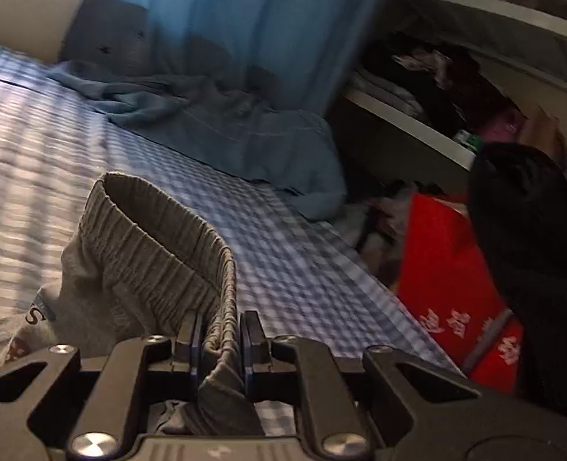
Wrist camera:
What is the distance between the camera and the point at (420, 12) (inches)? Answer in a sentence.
From the lens, the point at (420, 12) is about 60.4 inches away.
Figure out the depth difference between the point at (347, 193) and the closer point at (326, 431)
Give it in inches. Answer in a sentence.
How much farther the point at (347, 193) is than the point at (326, 431) from the camera: 48.3 inches.
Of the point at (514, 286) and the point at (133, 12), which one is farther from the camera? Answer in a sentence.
Between the point at (133, 12) and the point at (514, 286), the more distant from the lens is the point at (133, 12).
